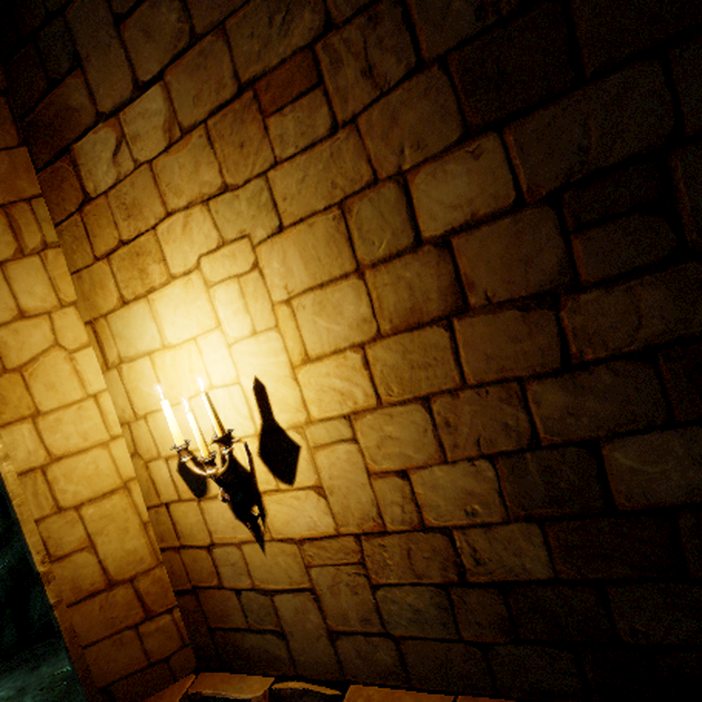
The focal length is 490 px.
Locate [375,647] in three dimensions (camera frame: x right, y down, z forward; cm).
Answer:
(14, 174, 278)

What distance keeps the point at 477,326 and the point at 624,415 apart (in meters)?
0.68

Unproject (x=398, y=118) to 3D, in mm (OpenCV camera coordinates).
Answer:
(193, -987, 2237)

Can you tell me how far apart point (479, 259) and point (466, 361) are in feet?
1.46

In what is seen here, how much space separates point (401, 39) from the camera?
2.18 meters

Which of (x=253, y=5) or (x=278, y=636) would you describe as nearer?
(x=253, y=5)

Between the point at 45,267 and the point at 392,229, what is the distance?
2374 mm

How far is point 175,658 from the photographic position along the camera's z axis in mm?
3386

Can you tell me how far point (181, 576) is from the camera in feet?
11.0

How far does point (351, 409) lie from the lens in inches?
101

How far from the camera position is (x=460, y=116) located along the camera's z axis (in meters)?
2.14

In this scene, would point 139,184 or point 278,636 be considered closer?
point 139,184

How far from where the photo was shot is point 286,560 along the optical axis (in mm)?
2928

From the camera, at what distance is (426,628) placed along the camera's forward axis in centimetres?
263

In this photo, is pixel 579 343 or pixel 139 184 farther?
pixel 139 184

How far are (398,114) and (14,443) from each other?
3046mm

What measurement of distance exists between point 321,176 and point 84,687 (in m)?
3.66

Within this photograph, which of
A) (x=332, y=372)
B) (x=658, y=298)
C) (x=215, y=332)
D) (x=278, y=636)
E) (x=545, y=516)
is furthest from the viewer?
(x=278, y=636)

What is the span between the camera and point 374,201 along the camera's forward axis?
2339 millimetres

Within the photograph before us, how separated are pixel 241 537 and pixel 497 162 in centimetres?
251

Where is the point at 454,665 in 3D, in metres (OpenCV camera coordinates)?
(0.55, 1.71, 2.60)

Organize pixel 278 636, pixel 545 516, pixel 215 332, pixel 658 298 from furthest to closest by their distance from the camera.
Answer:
pixel 278 636, pixel 215 332, pixel 545 516, pixel 658 298

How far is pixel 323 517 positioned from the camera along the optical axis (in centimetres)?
275
